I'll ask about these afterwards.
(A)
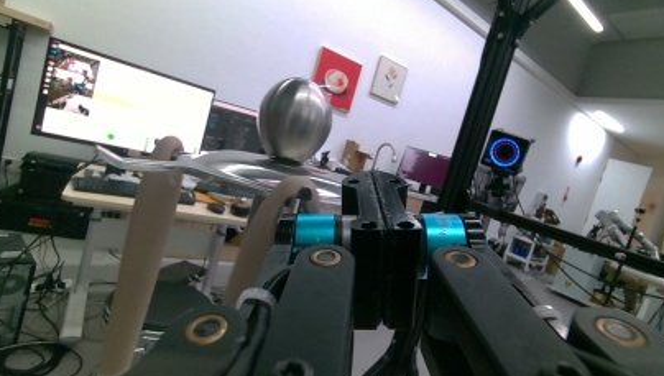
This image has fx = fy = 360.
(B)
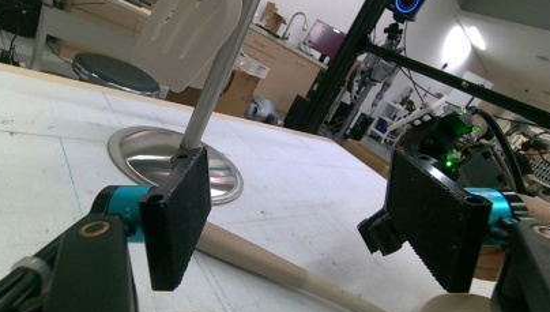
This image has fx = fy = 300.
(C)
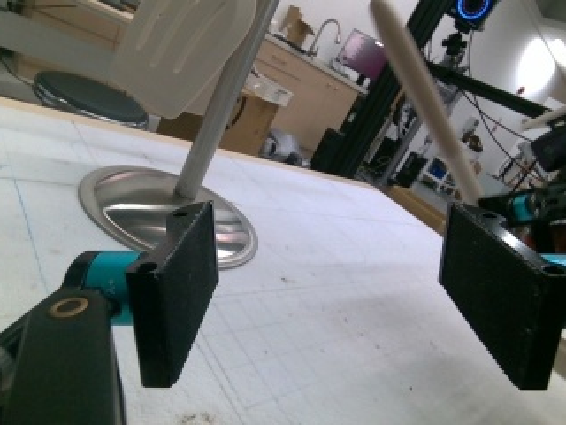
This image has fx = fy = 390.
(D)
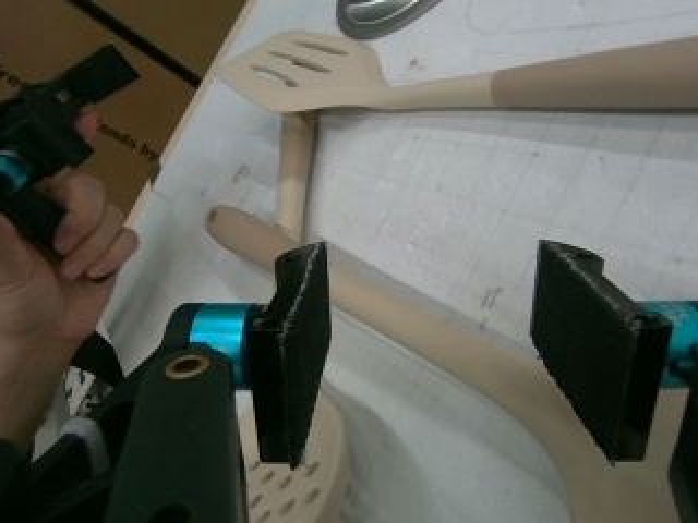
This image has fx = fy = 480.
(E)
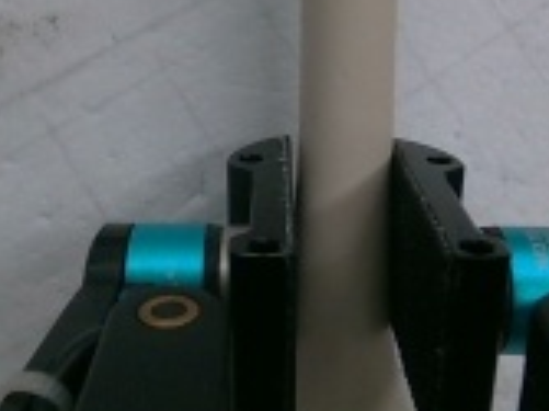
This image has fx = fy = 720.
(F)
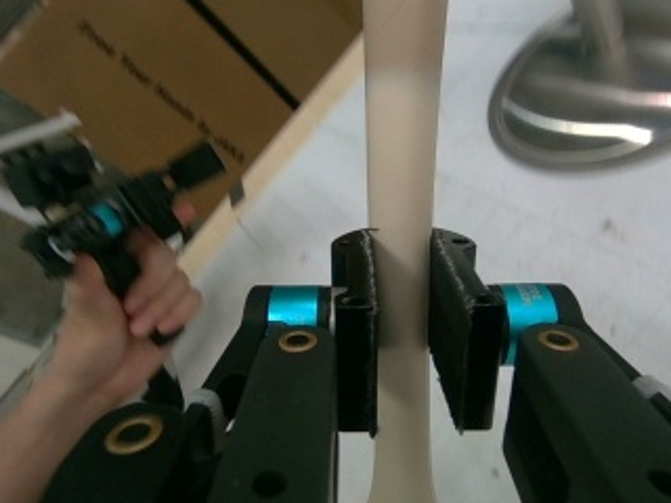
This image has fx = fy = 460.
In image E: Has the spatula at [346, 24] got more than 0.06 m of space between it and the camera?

yes

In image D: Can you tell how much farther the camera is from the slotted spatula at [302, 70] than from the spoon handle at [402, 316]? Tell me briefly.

About 0.10 m further away.

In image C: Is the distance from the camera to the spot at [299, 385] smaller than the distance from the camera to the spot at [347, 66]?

yes

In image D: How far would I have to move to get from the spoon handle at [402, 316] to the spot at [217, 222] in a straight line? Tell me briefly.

I get 0.13 m.

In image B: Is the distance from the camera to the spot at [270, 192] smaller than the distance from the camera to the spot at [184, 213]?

no

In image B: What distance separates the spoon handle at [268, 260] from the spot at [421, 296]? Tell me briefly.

Around 0.20 m.

